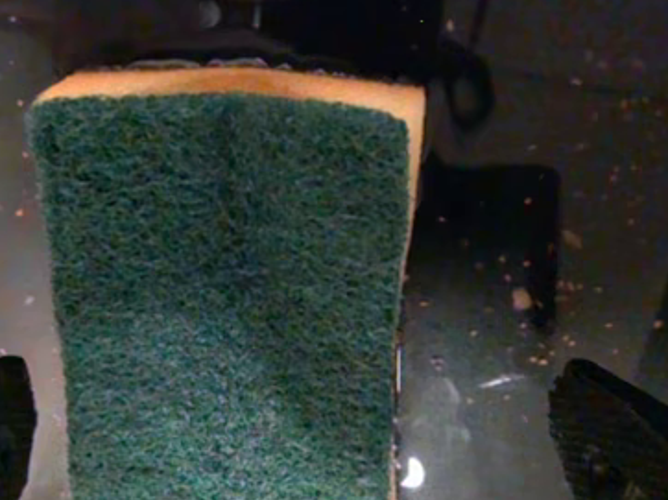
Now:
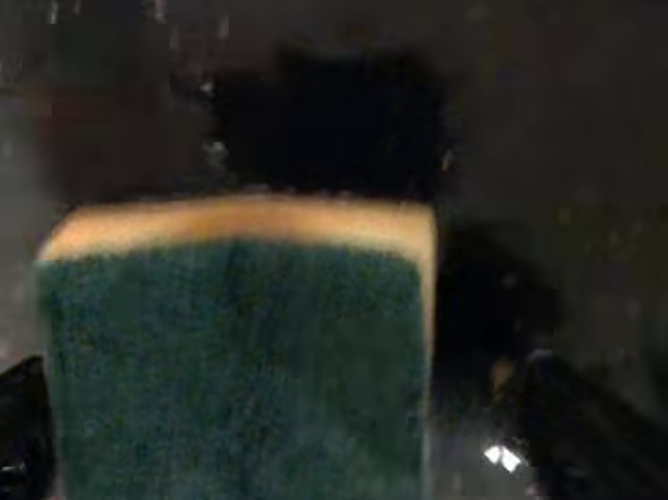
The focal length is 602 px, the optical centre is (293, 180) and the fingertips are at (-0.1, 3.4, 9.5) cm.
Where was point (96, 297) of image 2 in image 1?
[91, 133]
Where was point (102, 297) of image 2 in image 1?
[97, 134]
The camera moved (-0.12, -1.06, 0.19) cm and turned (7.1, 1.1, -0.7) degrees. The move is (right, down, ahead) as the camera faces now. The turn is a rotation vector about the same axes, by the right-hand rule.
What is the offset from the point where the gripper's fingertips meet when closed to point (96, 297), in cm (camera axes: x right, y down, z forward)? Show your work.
Same point in image 1: (91, 133)
Lens distortion: small
Corrected for the turn = (91, 133) rotated by (-7.1, -1.1, 0.7) degrees = (79, 205)
Disparity in y = 205 − 297 = -92 px
Pixels from centre = 205 − 180 = 25 px
Depth = (focal length × move down − pixels from centre × move ahead) / disparity = (602 × (-1.06) − 25 × 0.19) / (-92) = (-638.12 − 4.75) / (-92) = -642.87 / (-92) = 7.0 cm
Right of the camera = (x − centre x) × depth / focal length = (96 − 293) × 7.0 / 602 = -2.3 cm
Down from the camera = (y − centre y) × depth / focal length = (297 − 180) × 7.0 / 602 = 1.4 cm
Offset = (right, down, depth) − fingertips = (-2.3, 1.4, 7.0) − (-0.1, 3.4, 9.5) = (-2.2, -2.0, -2.5) cm
Between the fingers? no
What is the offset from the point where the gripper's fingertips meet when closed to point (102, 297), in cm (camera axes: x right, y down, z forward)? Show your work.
Same point in image 1: (97, 134)
Lens distortion: small
Corrected for the turn = (97, 134) rotated by (-7.1, -1.1, 0.7) degrees = (85, 206)
Disparity in y = 206 − 297 = -91 px
Pixels from centre = 206 − 180 = 26 px
Depth = (focal length × move down − pixels from centre × move ahead) / disparity = (602 × (-1.06) − 26 × 0.19) / (-91) = (-638.12 − 4.94) / (-91) = -643.06 / (-91) = 7.1 cm
Right of the camera = (x − centre x) × depth / focal length = (102 − 293) × 7.1 / 602 = -2.3 cm
Down from the camera = (y − centre y) × depth / focal length = (297 − 180) × 7.1 / 602 = 1.4 cm
Offset = (right, down, depth) − fingertips = (-2.3, 1.4, 7.1) − (-0.1, 3.4, 9.5) = (-2.2, -2.0, -2.4) cm
Between the fingers? no
